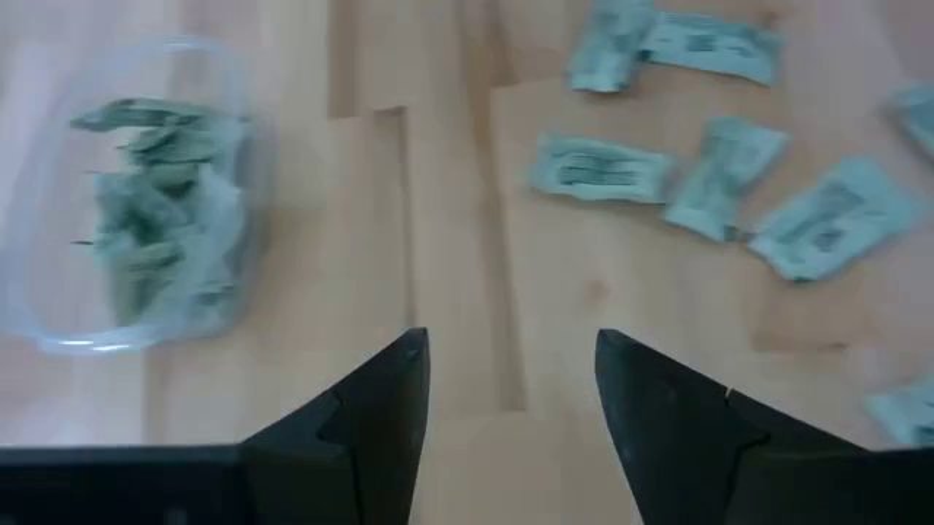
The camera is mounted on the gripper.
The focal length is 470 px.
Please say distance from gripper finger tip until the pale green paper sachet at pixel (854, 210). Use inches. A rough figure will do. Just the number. 6
